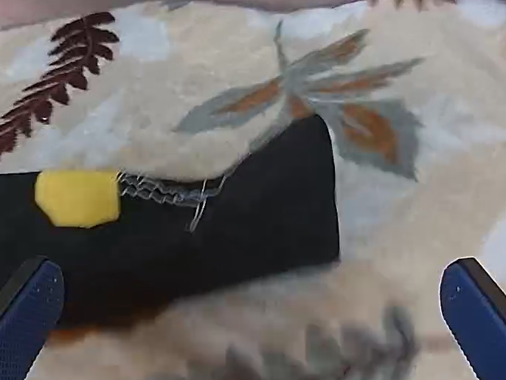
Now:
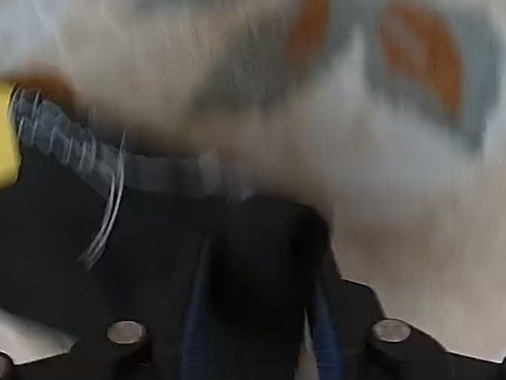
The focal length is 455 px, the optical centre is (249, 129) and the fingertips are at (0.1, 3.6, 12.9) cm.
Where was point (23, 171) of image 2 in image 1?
[122, 213]
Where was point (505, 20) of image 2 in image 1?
[415, 105]
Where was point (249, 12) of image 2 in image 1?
[260, 126]
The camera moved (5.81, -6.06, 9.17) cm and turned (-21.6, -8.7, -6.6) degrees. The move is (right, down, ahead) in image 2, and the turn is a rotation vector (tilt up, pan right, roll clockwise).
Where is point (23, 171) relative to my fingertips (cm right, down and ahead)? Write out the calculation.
In image 1: (122, 213)
Lens distortion: noticeable, but triangulation still works here
Corrected for the turn = (122, 213) rotated by (21.6, 8.7, 6.6) degrees = (195, 29)
Disparity in x = 195 - 23 = 172 px
Pixels from centre = 195 - 249 = -54 px
Depth = (focal length * move right - pixels from centre * move ahead) / disparity = (455 * 5.81 - (-54) * 9.17) / 172 = (2643.55 - (-495.18)) / 172 = 3138.73 / 172 = 18.2 cm
Right of the camera: about -10.0 cm
Down from the camera: about 1.9 cm
Offset = (right, down, depth) - fingertips = (-10.0, 1.9, 18.2) - (0.1, 3.6, 12.9) = (-10.1, -1.7, 5.3) cm
Would the fingertips close on that exact spot? no
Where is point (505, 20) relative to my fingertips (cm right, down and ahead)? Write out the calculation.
In image 1: (415, 105)
Lens distortion: too large to triangulate
Depth: about 15.9 cm
Right of the camera: about 10.3 cm
Down from the camera: about -4.4 cm
Offset = (right, down, depth) - fingertips = (10.3, -4.4, 15.9) - (0.1, 3.6, 12.9) = (10.2, -8.0, 3.0) cm
Would the fingertips close on that exact spot? no
